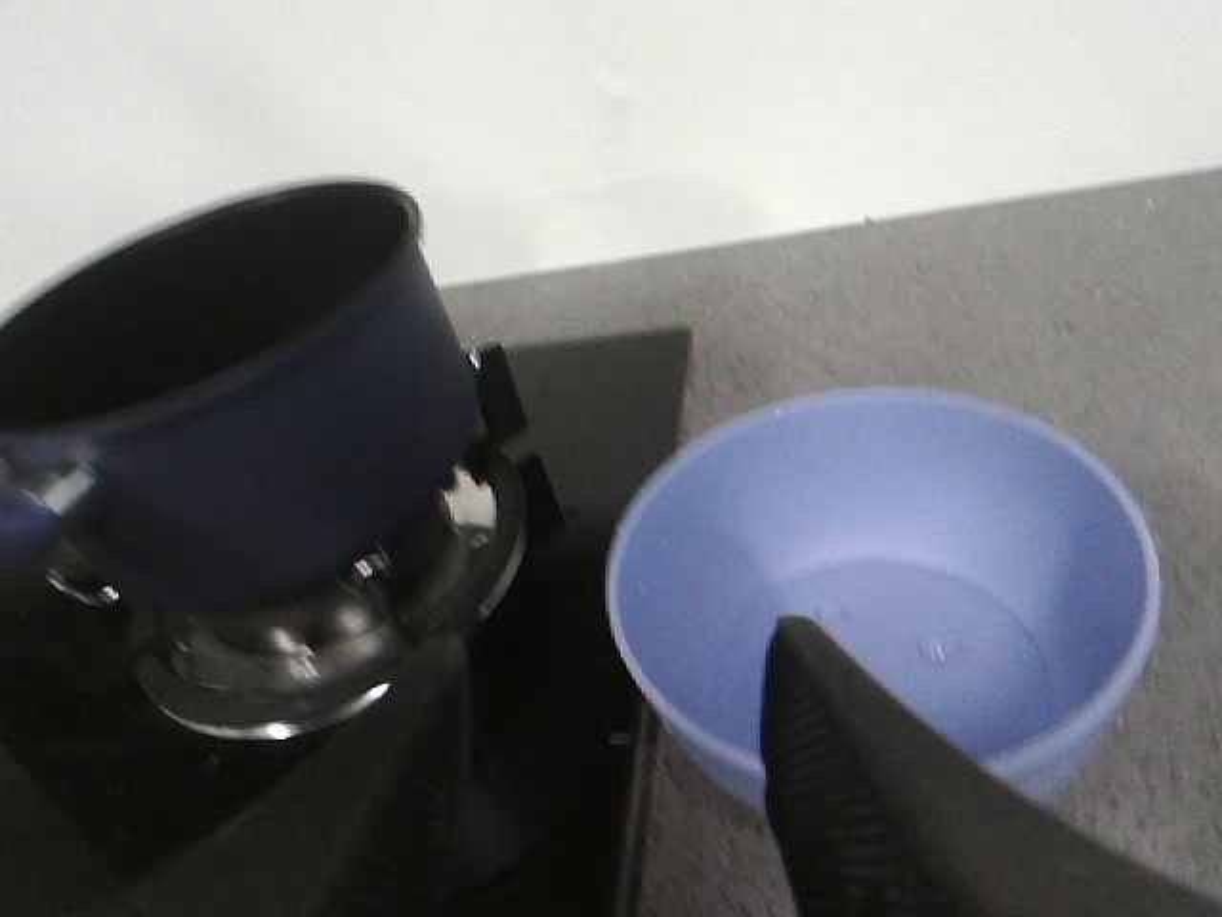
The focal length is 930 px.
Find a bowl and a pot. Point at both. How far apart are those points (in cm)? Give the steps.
Bowl: at (888, 575), depth ~ 33.7 cm
Pot: at (270, 423), depth ~ 28.4 cm
Gap in the image plane ~ 21.0 cm
Depth gap = 33.7 - 28.4 = 5.3 cm
Distance = sqrt(gap in the image plane**2 + depth gap**2) = sqrt(21.0**2 + 5.3**2) = 21.7 cm
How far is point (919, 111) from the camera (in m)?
0.543
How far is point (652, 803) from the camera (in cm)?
30.2
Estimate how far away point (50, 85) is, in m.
0.570
